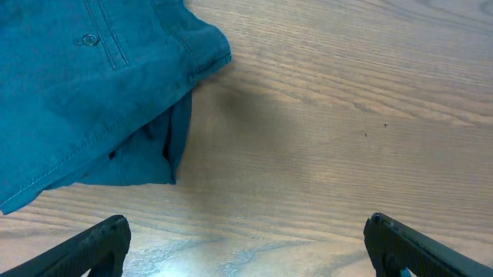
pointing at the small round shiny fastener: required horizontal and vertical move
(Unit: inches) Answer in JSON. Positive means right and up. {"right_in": -6.5, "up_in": 2.1}
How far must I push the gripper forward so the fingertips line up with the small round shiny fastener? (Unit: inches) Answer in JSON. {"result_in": 8.0}
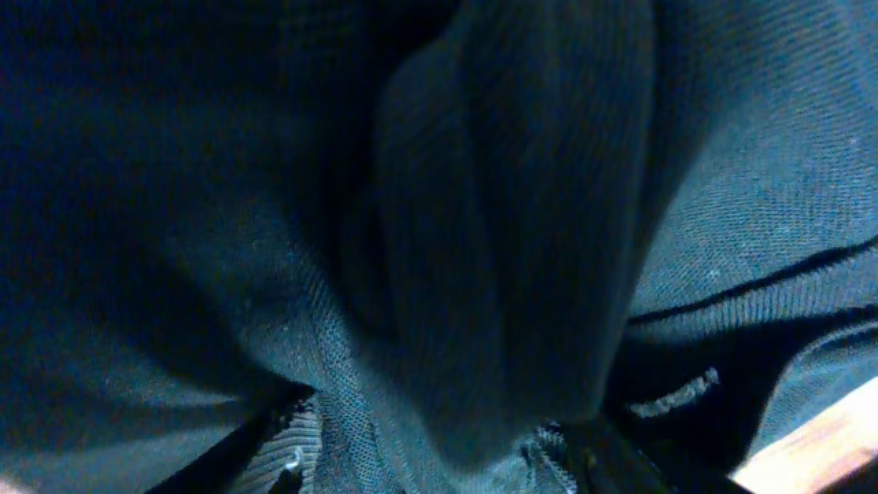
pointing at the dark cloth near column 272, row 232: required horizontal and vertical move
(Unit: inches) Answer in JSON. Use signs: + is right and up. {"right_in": -1.1, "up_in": 1.6}
